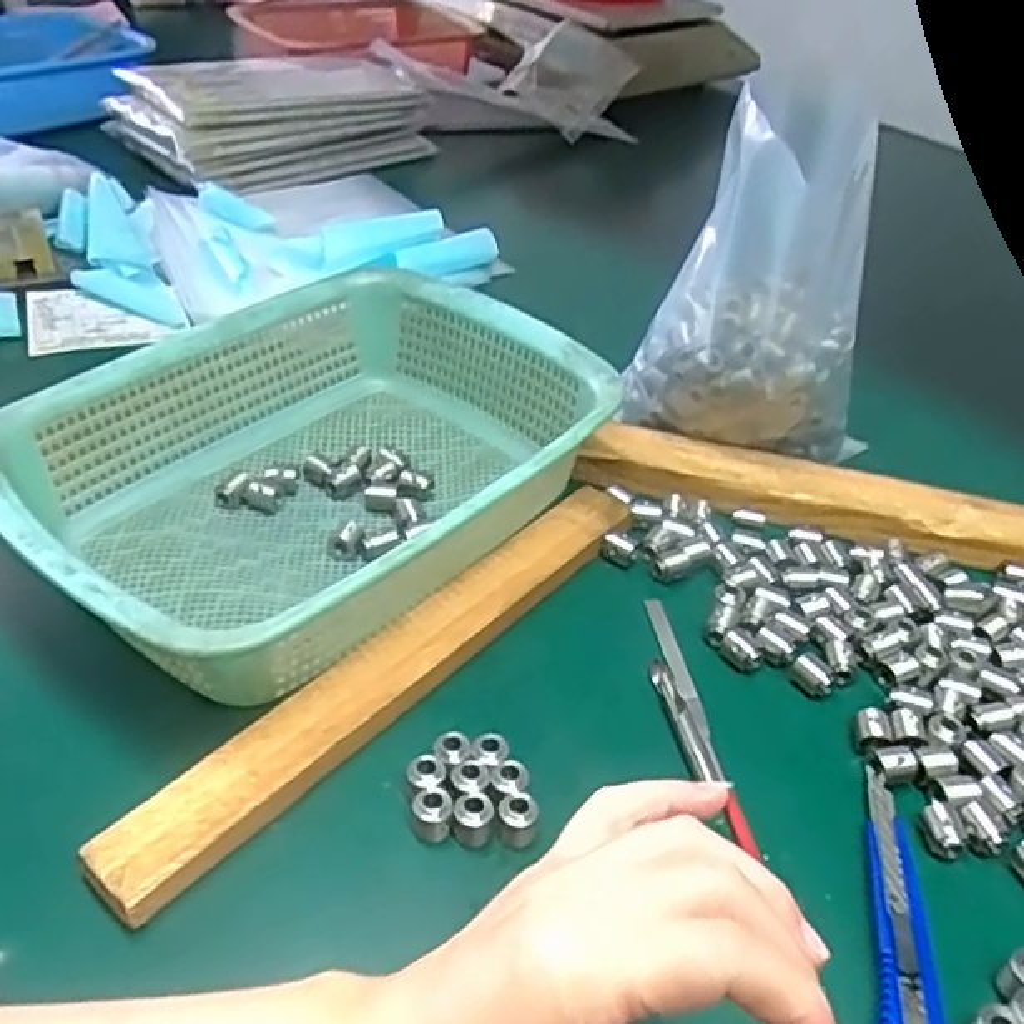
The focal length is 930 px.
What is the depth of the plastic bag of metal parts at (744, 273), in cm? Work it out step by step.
Edge pixels: (802, 81), (731, 445)
Actual size ≈ 21.6 cm
Apparent size = √((802 − 731)² + (445 − 81)²) = 371 px
Depth = focal length × actual size ÷ apparent size = 930 × 21.6 ÷ 371 = 54.1 cm
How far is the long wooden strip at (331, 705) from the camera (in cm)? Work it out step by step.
Edge pixels: (99, 895), (600, 494)
Actual size ≈ 30.3 cm
Apparent size = √((600 − 99)² + (895 − 494)²) = 642 px
Depth = focal length × actual size ÷ apparent size = 930 × 30.3 ÷ 642 = 43.9 cm
